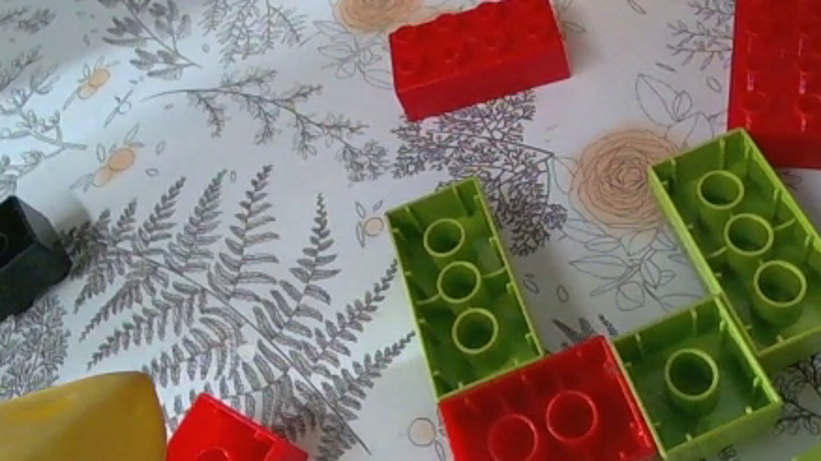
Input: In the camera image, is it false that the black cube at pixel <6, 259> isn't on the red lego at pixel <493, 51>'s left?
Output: yes
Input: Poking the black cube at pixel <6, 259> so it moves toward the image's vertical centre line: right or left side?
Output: left
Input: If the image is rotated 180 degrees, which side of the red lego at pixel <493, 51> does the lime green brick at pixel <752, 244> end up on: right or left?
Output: left
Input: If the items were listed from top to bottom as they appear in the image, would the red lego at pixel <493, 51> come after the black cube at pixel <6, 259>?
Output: no
